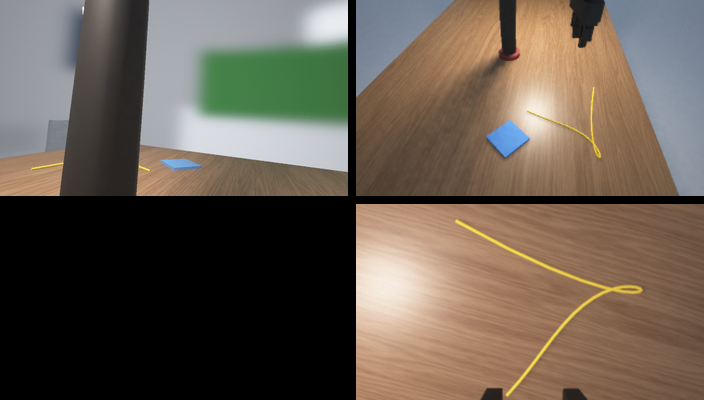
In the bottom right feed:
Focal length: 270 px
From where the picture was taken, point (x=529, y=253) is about 38.6 cm away.
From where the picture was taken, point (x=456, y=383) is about 40.3 cm away.
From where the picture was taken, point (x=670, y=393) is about 42.5 cm away.
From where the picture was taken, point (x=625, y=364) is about 41.5 cm away.
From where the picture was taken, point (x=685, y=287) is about 40.5 cm away.
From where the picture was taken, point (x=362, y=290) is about 37.8 cm away.
